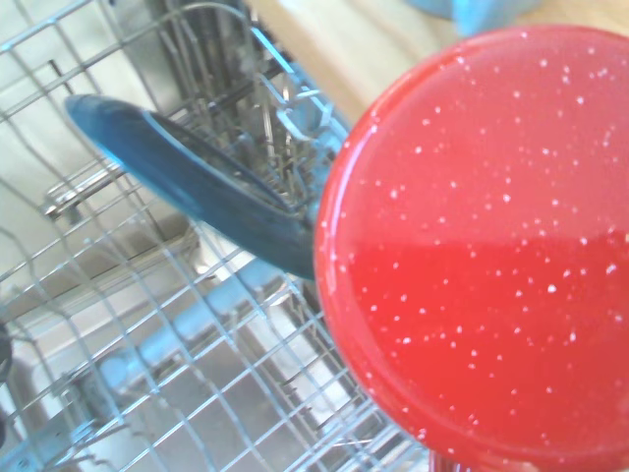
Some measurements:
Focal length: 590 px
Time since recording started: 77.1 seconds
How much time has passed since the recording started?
77.1 seconds

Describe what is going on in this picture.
A round red dish with white speckles is in front of an open dishwasher with a metal wire rack. A dark blue dish stands on its edge in the rack. Part of a light wooden surface with a blue object on it shows at the top.

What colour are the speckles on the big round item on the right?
The speckles are white.

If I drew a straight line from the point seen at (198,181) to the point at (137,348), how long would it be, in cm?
21cm

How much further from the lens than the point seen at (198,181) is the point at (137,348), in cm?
15cm

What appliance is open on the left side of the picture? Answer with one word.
Dishwasher

